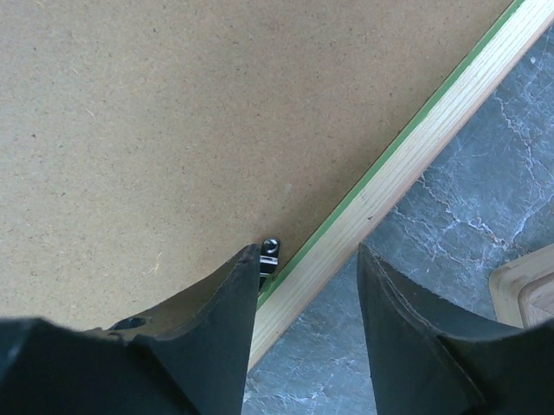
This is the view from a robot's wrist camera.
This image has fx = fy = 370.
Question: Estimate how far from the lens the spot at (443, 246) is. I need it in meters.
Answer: Around 0.175 m.

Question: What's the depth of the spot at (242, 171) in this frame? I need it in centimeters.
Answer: Around 15.1 cm.

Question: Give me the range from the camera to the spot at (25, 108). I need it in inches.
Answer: Around 5.5 in.

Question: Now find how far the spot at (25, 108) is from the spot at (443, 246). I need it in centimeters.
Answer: Around 18.2 cm.

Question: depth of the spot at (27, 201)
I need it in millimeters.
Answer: Around 148 mm.

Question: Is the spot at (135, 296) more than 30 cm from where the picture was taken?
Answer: No.

